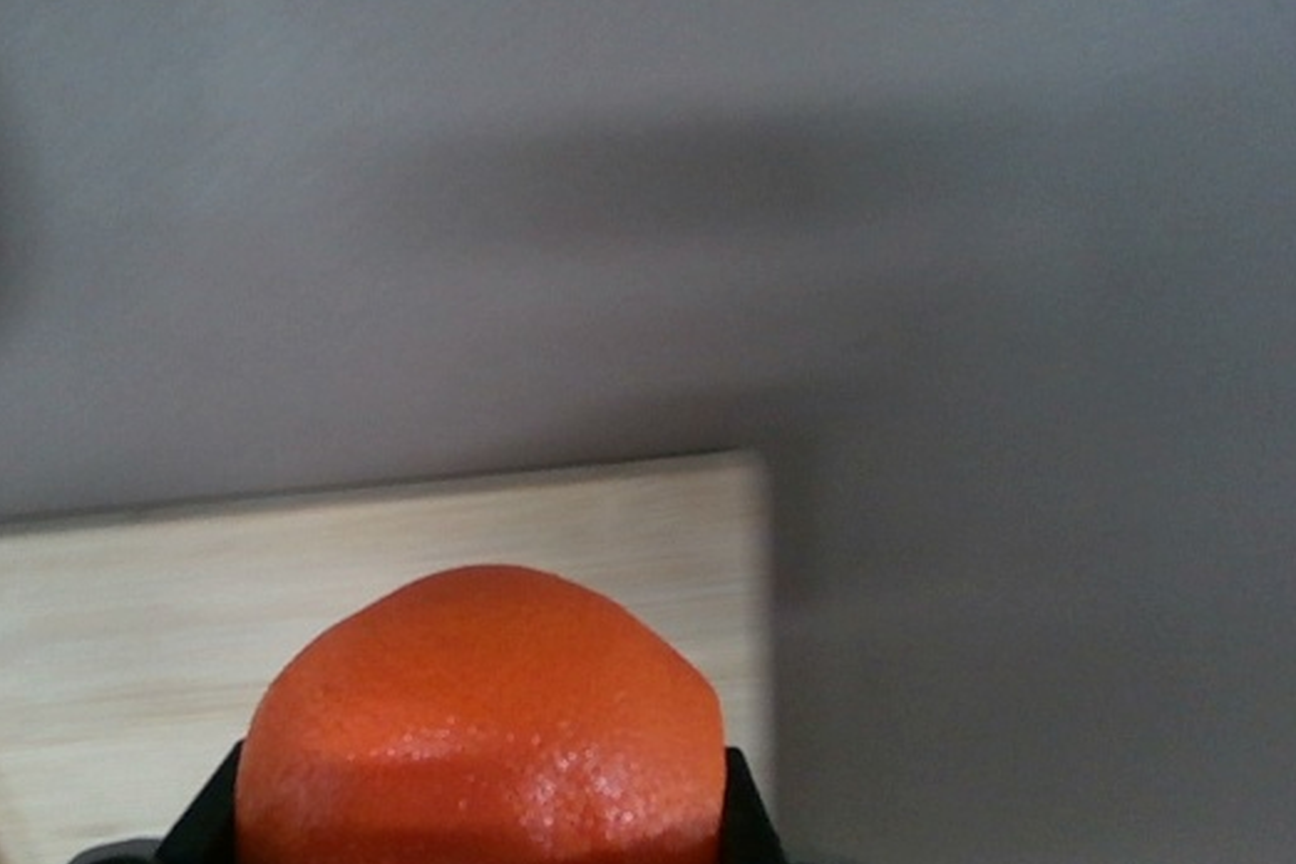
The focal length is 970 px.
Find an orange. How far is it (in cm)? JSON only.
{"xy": [482, 765], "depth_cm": 12.1}
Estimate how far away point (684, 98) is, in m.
0.26
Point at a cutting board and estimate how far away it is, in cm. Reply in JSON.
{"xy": [98, 656], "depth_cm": 29.8}
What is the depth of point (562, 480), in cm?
28.8
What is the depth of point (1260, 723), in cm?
34.0
